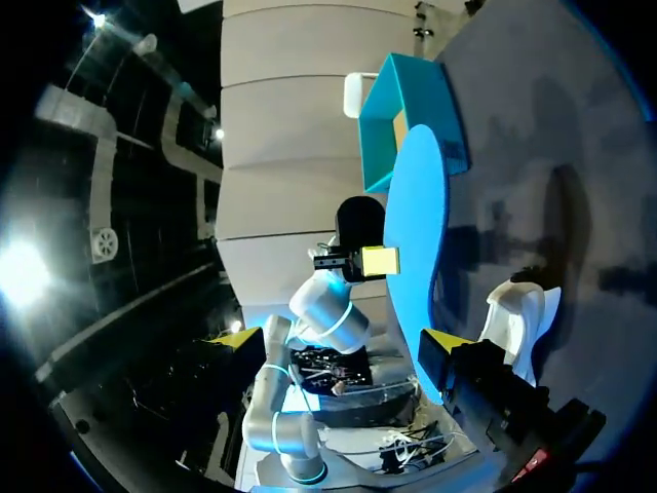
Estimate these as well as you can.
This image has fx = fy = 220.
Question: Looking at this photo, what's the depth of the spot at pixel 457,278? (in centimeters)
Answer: 46.3 cm.

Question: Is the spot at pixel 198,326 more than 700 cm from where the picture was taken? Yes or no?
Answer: No.

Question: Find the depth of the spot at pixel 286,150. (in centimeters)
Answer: 171.7 cm.

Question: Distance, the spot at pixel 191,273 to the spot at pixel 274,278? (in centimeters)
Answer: 385.1 cm.

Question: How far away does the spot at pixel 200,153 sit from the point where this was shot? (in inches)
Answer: 162.5 in.

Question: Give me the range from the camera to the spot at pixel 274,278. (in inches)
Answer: 73.5 in.

